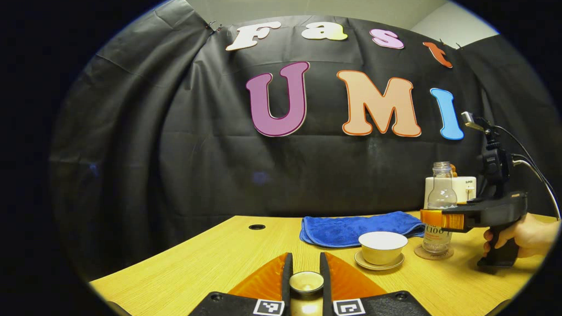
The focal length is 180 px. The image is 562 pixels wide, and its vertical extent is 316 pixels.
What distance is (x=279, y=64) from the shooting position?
67.7cm

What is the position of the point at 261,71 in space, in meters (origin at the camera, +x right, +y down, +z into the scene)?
(-0.095, -0.432, 0.685)

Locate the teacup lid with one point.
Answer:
(307,282)

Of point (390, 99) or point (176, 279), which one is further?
point (390, 99)

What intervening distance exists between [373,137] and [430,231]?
0.449 m

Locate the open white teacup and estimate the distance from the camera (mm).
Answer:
(382, 248), 197 mm

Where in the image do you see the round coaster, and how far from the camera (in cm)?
[428,256], 18.3 cm

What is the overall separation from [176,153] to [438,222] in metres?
0.788

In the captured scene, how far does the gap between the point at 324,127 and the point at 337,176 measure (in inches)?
7.97

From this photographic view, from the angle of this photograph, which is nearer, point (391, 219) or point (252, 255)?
point (252, 255)

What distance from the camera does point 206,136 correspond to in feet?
2.209

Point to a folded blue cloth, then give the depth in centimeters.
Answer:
[359,229], 34.7 centimeters

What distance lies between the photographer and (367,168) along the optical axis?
57.2 centimetres

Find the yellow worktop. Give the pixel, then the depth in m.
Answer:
(219, 261), 0.263 m

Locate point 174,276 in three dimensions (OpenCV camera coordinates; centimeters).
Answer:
(-18.4, 20.1, 18.2)

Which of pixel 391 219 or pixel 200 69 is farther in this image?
pixel 200 69

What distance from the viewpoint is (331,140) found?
601 millimetres

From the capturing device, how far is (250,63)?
0.703m

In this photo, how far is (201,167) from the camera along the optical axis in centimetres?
65.1

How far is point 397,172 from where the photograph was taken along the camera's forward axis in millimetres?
547

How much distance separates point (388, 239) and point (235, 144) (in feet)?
1.978

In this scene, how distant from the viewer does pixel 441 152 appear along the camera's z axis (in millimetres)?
508

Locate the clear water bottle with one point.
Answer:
(441, 195)
